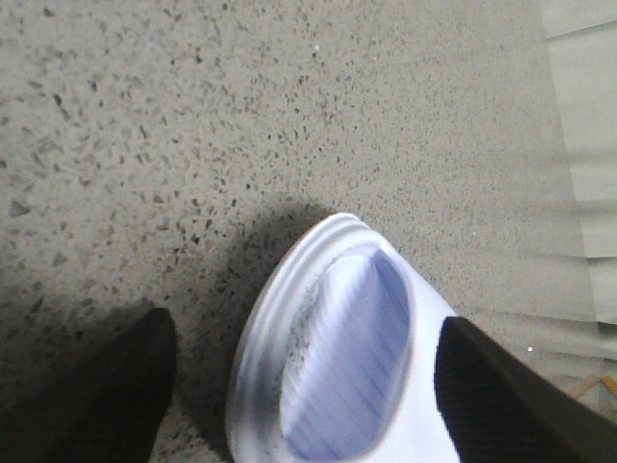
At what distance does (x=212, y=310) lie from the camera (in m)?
0.14

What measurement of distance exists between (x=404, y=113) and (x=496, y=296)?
0.638 feet

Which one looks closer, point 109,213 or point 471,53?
point 109,213

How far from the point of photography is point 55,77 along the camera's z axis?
0.350 feet

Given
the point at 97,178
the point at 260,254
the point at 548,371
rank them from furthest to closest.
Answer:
1. the point at 548,371
2. the point at 260,254
3. the point at 97,178

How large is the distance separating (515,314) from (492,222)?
0.10 m

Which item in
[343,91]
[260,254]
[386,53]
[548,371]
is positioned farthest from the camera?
[548,371]

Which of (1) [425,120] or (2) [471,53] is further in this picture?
(2) [471,53]

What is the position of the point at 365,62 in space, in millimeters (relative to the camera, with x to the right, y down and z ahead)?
(26, -68, 215)

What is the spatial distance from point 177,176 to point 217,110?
26 millimetres

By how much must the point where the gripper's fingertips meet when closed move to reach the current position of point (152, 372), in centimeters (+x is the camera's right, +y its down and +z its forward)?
(-3.2, 0.0, -1.7)

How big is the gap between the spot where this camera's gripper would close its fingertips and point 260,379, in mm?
14

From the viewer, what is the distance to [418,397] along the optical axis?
0.15 meters

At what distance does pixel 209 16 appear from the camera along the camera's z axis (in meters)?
0.14

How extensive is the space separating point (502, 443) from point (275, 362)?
5.5 cm

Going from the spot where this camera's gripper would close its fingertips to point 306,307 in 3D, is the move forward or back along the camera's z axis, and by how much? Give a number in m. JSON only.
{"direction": "forward", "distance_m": 0.023}

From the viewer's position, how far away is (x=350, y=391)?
0.504 feet

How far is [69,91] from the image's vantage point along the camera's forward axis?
0.358ft

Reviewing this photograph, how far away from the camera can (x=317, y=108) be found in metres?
0.18

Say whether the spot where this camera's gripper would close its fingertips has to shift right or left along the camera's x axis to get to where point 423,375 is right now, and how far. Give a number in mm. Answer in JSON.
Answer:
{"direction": "right", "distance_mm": 36}

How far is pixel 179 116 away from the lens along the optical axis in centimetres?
13.3

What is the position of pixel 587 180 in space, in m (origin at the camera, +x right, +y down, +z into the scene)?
(0.376, -0.042, 0.648)

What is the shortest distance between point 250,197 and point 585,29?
1.662ft

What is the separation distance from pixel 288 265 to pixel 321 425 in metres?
0.05

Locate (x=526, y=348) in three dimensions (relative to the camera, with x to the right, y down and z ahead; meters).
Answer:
(0.201, 0.126, 0.443)

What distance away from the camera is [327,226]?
149 millimetres

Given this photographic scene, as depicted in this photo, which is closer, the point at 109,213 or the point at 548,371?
the point at 109,213
